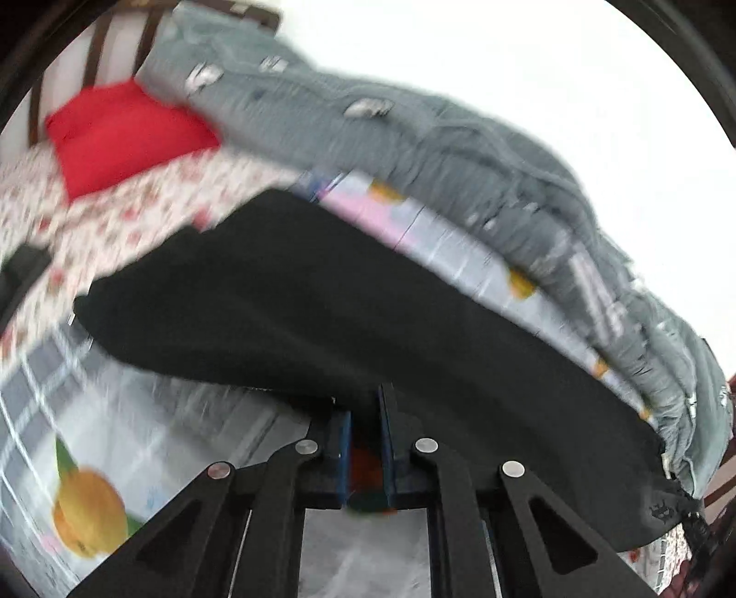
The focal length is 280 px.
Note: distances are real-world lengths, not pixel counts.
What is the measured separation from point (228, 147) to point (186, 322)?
15.90 inches

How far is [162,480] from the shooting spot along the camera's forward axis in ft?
0.345

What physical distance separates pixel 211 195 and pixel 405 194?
28.3 cm

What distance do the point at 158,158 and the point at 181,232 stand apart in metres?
0.261

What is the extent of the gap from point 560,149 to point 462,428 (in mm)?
666

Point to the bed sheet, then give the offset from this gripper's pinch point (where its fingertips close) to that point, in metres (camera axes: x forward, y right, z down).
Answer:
[137,436], offset (-0.018, -0.129, 0.033)

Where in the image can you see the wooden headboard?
(96, 48)

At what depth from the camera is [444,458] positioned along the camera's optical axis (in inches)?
2.72

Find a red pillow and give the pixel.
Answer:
[129, 134]

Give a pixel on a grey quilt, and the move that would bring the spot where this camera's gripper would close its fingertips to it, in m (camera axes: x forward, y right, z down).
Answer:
(460, 152), offset (0.243, 0.153, -0.296)

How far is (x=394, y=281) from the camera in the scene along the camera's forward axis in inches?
10.16

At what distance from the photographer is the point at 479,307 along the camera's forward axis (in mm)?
301

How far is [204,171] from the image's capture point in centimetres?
31.2

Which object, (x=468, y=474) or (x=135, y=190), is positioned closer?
(x=468, y=474)

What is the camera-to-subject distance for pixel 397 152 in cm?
39.1

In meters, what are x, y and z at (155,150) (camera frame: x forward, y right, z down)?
(0.272, -0.303, -0.244)

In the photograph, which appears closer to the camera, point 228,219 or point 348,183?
point 228,219

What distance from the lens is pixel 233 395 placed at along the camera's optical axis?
6.08 inches

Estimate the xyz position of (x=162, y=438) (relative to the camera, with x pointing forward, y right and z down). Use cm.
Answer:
(12.1, -11.5, 6.8)

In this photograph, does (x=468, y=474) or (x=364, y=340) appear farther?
(x=364, y=340)

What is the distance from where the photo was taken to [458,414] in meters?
0.175
